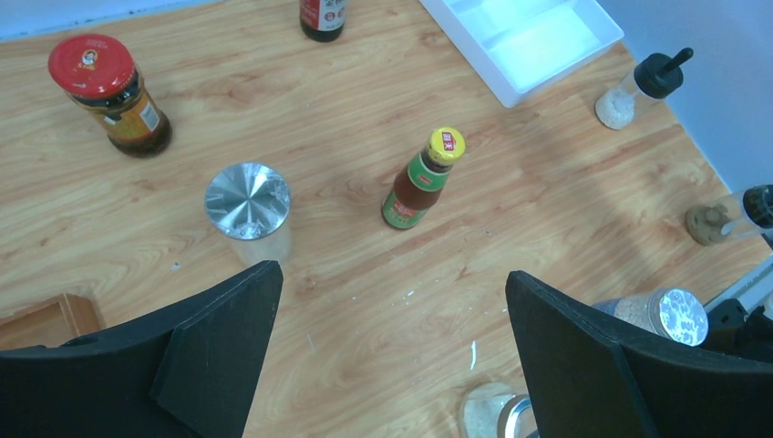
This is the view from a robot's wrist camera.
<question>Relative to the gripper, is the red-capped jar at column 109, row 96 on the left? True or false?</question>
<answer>True</answer>
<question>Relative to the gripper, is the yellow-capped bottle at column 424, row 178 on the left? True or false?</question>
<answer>False</answer>
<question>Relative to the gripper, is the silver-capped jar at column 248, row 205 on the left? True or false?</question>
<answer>True</answer>
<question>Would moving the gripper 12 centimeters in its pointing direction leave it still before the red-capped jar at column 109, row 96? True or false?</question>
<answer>True</answer>
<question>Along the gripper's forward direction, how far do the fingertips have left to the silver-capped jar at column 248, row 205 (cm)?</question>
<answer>About 13.5 centimeters, forward only.</answer>
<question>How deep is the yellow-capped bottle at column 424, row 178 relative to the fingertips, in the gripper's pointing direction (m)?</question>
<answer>Approximately 0.196 meters.</answer>
